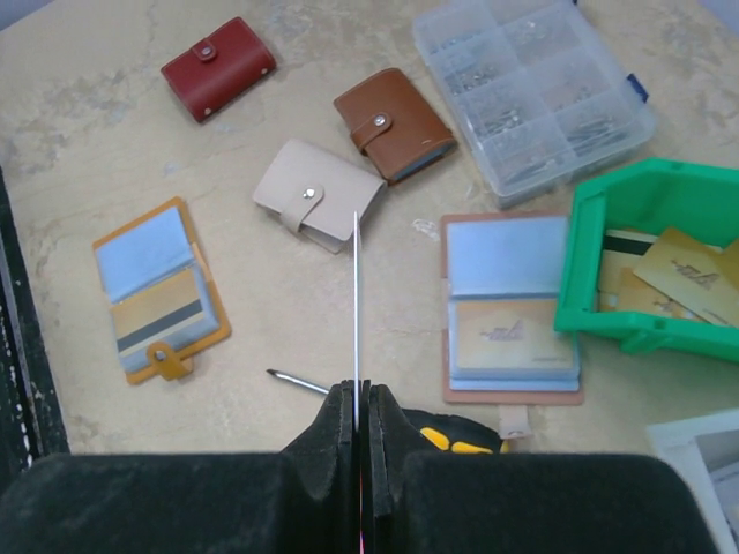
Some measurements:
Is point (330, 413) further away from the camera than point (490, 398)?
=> no
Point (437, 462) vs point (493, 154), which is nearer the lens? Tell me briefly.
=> Closer: point (437, 462)
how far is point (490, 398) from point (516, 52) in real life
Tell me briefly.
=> About 298 millimeters apart.
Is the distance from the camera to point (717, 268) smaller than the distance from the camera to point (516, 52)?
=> yes
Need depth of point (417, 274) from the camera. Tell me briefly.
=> 432 millimeters, roughly.
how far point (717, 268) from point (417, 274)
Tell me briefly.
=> approx 230 millimeters
